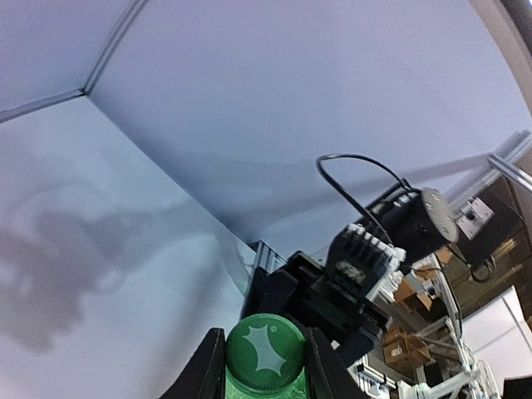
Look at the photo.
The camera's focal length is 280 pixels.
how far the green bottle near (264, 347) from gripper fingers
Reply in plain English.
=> The separation between the fingertips and the green bottle near (264, 347) measures 0.007 m.
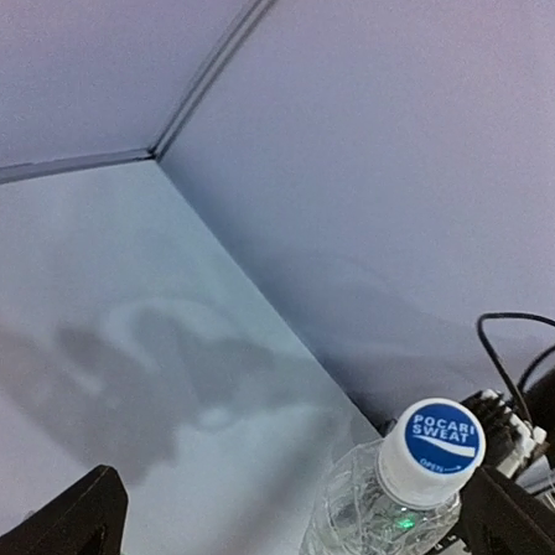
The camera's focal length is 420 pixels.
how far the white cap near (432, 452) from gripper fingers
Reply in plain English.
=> The separation between the fingertips and the white cap near (432, 452) measures 0.045 m.
